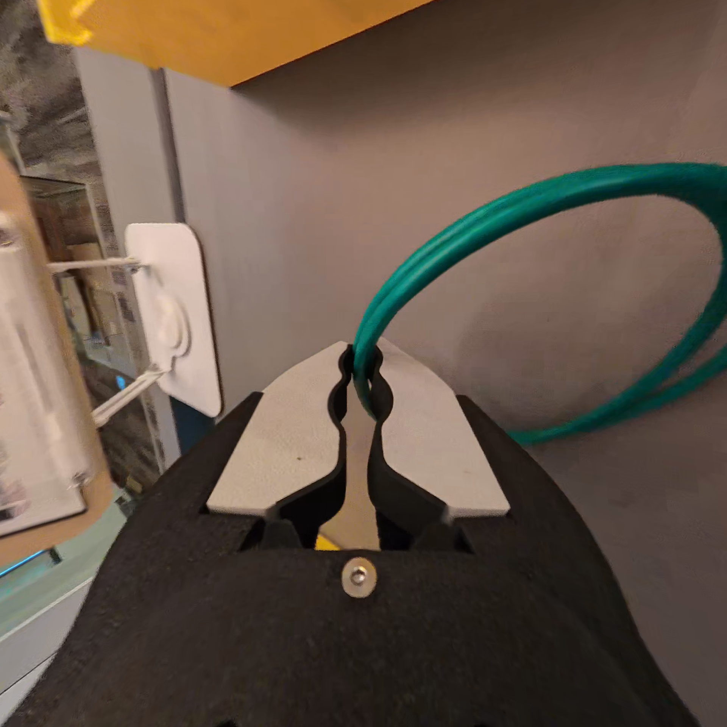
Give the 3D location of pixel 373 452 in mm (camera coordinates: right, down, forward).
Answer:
(2, 22, 77)

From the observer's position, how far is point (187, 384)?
40.4cm

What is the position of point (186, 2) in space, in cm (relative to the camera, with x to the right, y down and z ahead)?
(-8.3, -16.9, 14.3)

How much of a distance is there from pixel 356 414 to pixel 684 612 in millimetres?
222

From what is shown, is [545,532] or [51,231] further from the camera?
[51,231]

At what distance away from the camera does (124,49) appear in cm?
17.5

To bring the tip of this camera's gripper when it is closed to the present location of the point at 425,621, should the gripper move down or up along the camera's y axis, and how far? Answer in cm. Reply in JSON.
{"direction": "down", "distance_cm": 4.6}

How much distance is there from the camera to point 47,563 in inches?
115.50

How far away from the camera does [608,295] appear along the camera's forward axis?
14.7 centimetres

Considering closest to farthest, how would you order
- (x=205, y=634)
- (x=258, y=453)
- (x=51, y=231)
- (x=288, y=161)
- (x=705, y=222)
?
(x=205, y=634) → (x=258, y=453) → (x=705, y=222) → (x=288, y=161) → (x=51, y=231)

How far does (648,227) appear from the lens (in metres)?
0.133

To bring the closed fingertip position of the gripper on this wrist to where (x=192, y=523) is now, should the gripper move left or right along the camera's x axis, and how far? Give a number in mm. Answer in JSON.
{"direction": "left", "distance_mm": 32}

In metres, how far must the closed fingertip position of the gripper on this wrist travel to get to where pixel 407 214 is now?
0.099

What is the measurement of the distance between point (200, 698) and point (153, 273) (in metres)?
0.429

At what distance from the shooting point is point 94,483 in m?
0.280

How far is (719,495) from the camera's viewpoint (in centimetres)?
14.4

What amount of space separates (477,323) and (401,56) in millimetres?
152

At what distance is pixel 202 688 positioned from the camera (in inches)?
1.52

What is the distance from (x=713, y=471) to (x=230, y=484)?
8.21 inches

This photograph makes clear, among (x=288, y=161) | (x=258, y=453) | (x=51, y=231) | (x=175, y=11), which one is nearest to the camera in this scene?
(x=258, y=453)

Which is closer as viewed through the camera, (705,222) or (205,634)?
(205,634)

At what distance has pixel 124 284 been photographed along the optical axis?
2.125 meters

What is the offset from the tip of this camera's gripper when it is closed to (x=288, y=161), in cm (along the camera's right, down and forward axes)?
(-5.4, -14.1, 8.2)

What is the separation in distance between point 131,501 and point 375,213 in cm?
419.6

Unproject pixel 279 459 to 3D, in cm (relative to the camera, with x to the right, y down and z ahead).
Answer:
(-2.0, 2.3, 7.4)

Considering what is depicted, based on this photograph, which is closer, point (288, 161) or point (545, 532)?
point (545, 532)

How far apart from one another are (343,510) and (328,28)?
1.173ft
